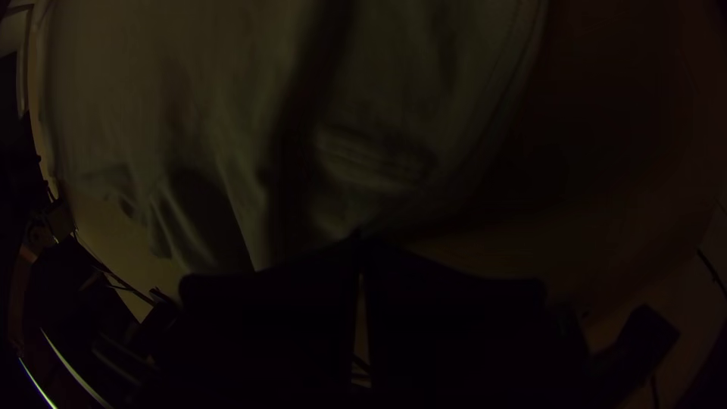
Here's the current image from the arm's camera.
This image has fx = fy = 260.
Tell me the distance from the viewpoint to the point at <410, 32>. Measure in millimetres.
65 millimetres
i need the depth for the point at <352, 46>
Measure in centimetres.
7.0 centimetres
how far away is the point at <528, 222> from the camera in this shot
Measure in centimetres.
9.7 centimetres
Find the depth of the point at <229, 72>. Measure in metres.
0.080 metres
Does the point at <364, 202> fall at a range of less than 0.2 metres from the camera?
yes
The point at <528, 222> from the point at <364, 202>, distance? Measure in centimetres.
7.5 centimetres
